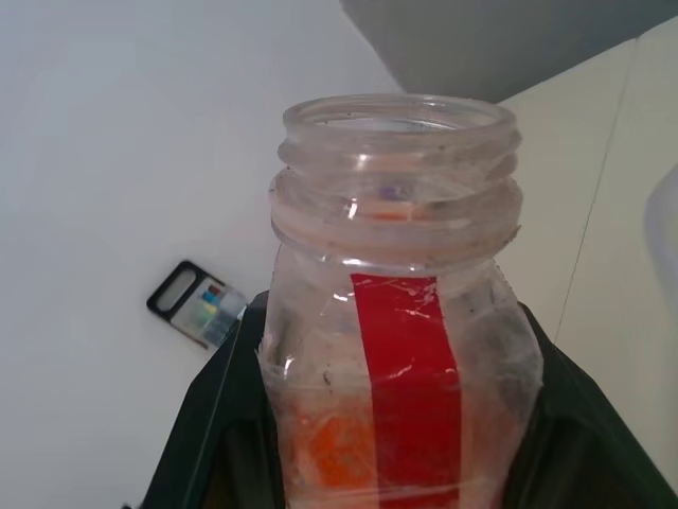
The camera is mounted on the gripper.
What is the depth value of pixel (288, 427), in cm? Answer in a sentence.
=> Seen from the camera, pixel (288, 427) lies at a depth of 6.2 cm.
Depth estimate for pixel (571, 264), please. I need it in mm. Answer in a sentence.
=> The z-distance from the camera to pixel (571, 264) is 334 mm.
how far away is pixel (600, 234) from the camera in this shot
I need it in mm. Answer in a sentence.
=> The camera is separated from pixel (600, 234) by 334 mm.
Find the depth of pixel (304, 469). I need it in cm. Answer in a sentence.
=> Pixel (304, 469) has a depth from the camera of 6.3 cm.
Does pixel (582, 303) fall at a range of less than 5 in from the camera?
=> no
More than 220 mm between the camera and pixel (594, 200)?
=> yes
